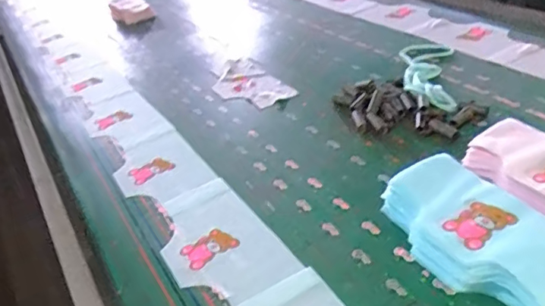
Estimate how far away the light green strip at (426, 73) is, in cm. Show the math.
Endpoints: (441, 44), (441, 109)
Actual span ≈ 15.1 cm
Apparent span = 109 - 44 = 65 px
Focal length ≈ 500 px
Distance from the camera = focal length × actual span / apparent span = 500 × 15.1 / 65 = 116.2 cm
